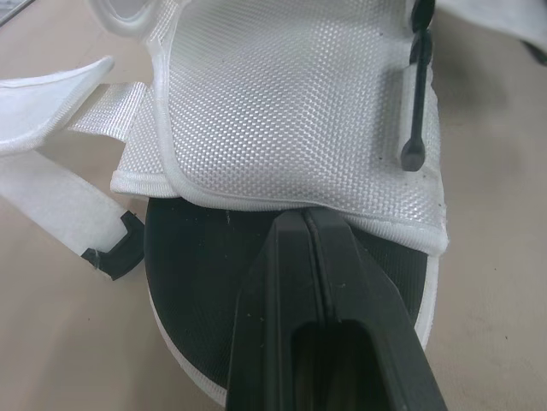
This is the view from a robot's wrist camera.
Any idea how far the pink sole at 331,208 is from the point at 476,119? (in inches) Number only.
not found
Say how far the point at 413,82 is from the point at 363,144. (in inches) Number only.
0.8
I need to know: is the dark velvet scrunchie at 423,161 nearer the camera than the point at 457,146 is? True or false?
dark velvet scrunchie not visible
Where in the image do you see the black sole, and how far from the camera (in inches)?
193,282, 3.9 inches
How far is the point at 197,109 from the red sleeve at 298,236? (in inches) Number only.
no red sleeve in view
